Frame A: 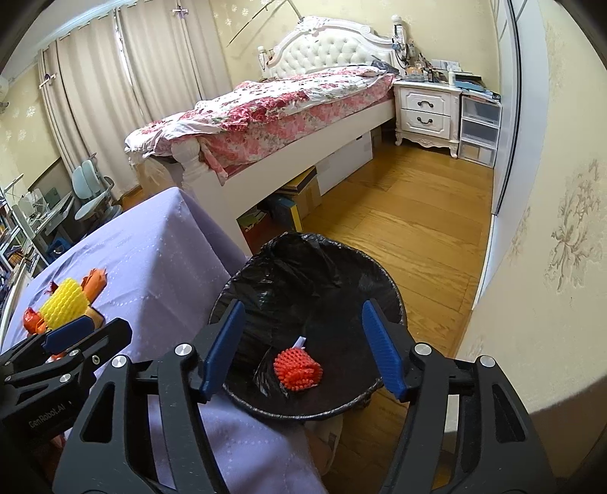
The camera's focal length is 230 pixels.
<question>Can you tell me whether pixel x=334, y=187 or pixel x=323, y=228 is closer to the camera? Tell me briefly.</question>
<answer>I'd say pixel x=323, y=228.</answer>
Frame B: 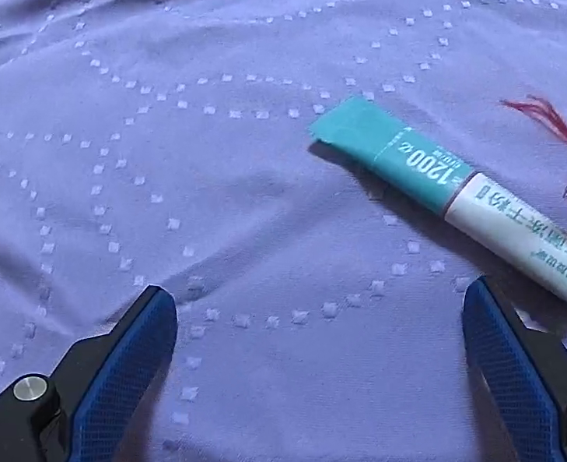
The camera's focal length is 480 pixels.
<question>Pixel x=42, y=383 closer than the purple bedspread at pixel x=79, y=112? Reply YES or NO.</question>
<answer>YES.</answer>
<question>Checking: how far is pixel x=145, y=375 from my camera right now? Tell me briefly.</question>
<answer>About 0.10m.</answer>
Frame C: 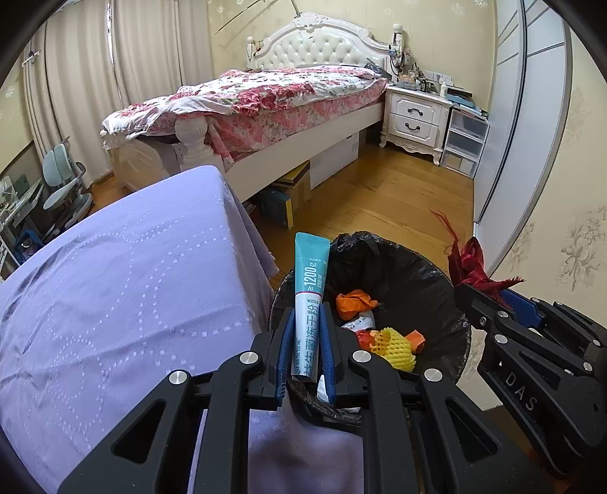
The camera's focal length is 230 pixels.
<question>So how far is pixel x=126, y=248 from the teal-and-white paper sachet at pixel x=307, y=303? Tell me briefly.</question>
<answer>approx 0.21m</answer>
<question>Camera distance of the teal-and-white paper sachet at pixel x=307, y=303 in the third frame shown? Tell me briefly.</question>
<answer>Approximately 0.12m.</answer>
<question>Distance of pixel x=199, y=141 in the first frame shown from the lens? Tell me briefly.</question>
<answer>0.62m from the camera.</answer>
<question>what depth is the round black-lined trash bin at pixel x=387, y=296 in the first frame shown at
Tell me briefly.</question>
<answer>It's roughly 0.29m from the lens.</answer>
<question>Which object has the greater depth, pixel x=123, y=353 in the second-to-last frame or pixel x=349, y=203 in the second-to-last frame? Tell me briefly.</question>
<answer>The farther one is pixel x=349, y=203 in the second-to-last frame.</answer>
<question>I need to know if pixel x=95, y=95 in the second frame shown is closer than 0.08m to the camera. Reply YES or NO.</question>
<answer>NO.</answer>
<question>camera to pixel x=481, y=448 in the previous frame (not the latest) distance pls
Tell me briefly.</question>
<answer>Its depth is about 0.10m.</answer>
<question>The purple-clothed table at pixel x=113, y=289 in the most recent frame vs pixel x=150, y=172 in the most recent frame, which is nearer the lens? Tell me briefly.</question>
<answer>The purple-clothed table at pixel x=113, y=289 in the most recent frame sits closer.</answer>
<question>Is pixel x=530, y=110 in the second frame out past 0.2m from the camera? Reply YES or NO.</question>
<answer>NO.</answer>
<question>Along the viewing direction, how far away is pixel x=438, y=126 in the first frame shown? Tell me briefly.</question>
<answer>Roughly 1.36m.</answer>
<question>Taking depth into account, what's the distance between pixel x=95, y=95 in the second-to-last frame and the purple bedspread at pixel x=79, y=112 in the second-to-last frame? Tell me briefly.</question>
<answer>Straight line: 0.01m.</answer>
